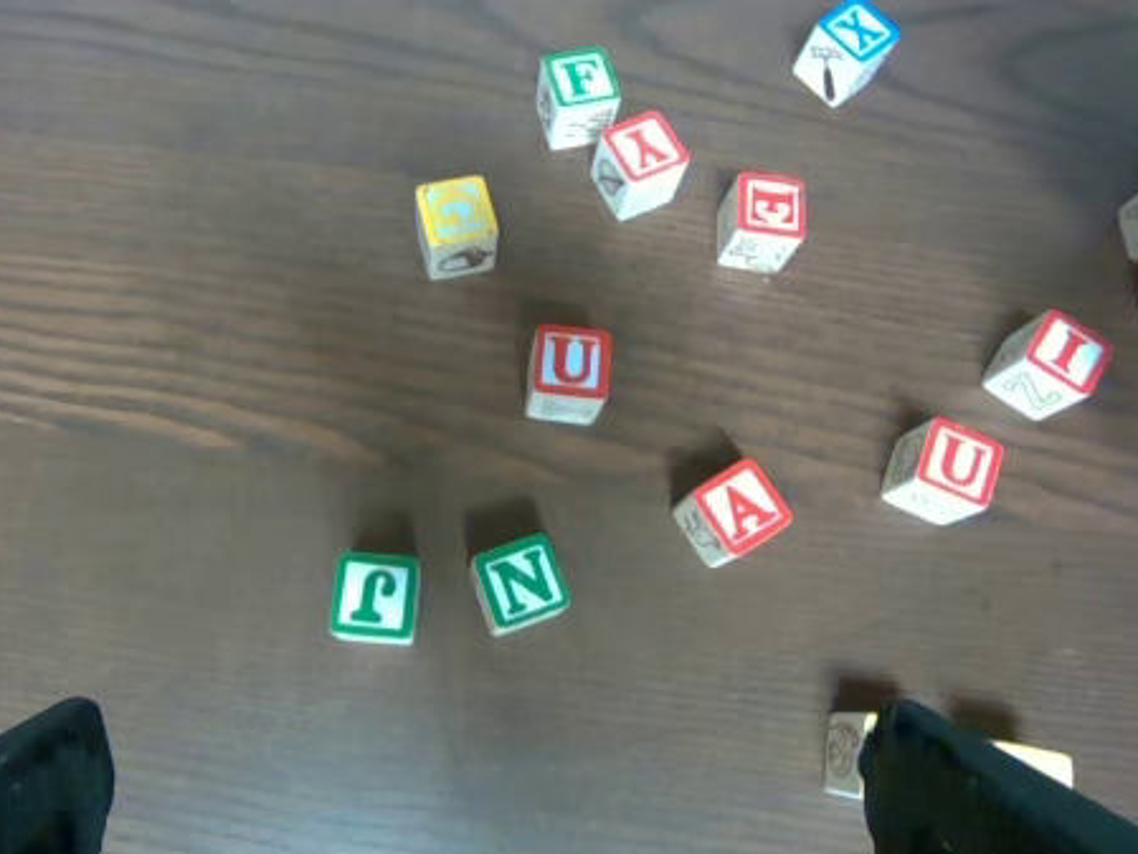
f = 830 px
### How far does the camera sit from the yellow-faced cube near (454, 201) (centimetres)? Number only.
35.0

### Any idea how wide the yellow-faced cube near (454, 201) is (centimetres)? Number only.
3.3

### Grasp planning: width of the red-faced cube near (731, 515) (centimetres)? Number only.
4.0

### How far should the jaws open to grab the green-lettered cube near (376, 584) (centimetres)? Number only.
3.1

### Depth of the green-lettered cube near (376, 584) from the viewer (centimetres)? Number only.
30.2

